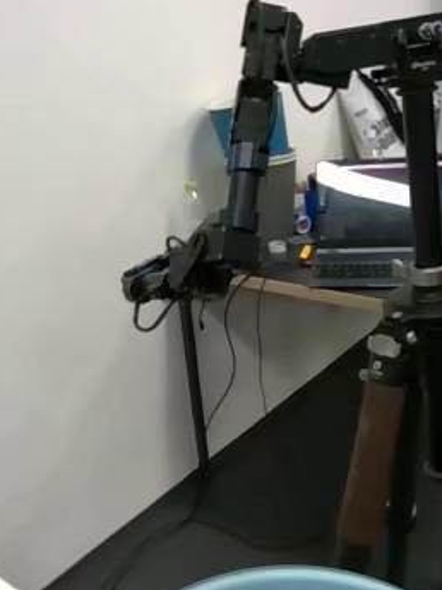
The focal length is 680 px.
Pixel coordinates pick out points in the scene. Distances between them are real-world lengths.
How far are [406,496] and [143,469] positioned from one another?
1038mm

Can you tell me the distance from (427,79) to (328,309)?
1901 mm

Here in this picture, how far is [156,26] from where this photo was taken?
1.64m

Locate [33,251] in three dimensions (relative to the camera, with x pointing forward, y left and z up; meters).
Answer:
(1.475, 0.408, 0.094)

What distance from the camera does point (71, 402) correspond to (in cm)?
161.8

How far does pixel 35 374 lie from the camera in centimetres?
152.6

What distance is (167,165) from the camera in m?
1.73

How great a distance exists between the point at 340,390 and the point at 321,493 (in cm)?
59.4

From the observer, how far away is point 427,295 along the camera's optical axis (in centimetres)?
71.7

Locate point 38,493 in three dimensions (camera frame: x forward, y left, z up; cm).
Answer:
(159.0, 43.4, -47.2)

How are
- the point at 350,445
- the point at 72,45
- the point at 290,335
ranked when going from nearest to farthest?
the point at 72,45 → the point at 350,445 → the point at 290,335

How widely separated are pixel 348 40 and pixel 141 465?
57.18 inches

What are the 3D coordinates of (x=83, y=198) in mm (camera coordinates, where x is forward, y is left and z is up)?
(1549, 314, 220)

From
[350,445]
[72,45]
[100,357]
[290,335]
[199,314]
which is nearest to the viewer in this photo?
[72,45]

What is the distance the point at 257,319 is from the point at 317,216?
1.759ft

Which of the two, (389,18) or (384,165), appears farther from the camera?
(389,18)

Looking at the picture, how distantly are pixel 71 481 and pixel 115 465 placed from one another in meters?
0.15

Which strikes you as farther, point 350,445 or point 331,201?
point 350,445

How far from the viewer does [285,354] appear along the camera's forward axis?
7.654 ft

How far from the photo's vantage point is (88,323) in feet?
5.32

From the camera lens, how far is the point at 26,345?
1.50m

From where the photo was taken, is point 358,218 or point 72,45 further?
point 358,218

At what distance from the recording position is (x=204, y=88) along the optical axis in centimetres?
179.3
